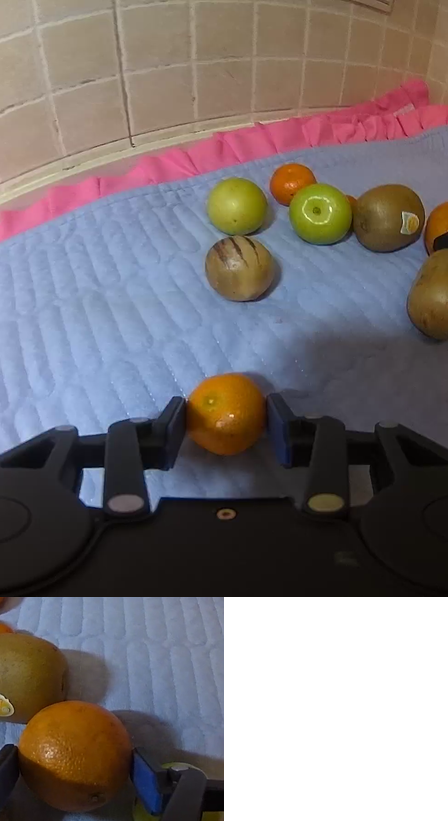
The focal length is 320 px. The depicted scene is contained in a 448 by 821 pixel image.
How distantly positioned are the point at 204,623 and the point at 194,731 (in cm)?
9.3

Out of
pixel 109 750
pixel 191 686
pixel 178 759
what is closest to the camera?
pixel 109 750

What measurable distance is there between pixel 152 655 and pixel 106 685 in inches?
1.65

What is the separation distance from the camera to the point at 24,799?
0.175 m

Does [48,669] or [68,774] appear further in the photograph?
[48,669]

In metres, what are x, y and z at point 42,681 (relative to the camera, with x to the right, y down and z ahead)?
(-0.036, -0.014, 0.162)

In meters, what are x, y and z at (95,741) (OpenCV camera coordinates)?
(-0.007, 0.013, 0.124)

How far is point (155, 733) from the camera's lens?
0.656 ft

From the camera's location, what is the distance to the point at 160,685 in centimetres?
21.4

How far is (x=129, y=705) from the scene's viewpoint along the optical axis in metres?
0.206

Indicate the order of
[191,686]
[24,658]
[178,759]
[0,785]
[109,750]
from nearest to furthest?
[0,785] → [109,750] → [24,658] → [178,759] → [191,686]

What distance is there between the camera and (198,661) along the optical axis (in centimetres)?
22.6

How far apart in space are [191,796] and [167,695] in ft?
0.446

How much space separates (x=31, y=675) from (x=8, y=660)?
0.58 inches

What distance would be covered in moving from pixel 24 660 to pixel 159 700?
9.3 cm

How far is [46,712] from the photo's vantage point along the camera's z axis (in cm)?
13.2

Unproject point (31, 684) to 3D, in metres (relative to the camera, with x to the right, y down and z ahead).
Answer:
(-0.042, -0.012, 0.160)

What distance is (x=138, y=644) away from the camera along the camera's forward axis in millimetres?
226

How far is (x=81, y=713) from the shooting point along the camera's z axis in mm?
130

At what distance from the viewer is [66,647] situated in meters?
0.218

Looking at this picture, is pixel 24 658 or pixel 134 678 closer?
pixel 24 658

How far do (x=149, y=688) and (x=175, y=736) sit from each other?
37 mm

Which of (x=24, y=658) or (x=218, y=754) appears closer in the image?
(x=24, y=658)
